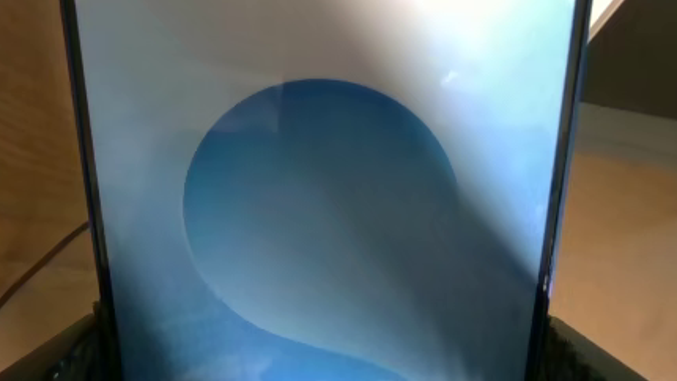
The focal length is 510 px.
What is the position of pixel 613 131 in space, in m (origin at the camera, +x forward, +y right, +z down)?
(0.874, 0.468, -0.101)

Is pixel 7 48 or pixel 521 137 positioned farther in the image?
pixel 7 48

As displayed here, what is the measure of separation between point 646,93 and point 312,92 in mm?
933

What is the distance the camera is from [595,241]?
31.92 inches

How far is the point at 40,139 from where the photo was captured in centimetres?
31.1

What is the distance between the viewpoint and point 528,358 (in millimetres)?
91

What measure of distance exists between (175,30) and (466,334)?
68 millimetres

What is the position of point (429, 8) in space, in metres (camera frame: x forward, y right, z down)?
(0.072, 0.013, -0.026)

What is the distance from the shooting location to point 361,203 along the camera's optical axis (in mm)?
82

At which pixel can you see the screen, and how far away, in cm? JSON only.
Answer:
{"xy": [325, 164], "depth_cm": 8.0}

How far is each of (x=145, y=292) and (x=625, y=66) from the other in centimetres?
94.1

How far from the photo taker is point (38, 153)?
31.2 centimetres

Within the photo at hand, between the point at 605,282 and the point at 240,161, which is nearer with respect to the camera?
the point at 240,161

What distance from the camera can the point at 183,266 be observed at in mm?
86

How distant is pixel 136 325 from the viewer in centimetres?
8.9

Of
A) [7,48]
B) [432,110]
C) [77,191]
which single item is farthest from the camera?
[77,191]

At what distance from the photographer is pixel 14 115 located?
0.285 metres

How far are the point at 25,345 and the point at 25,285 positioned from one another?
4.8 centimetres
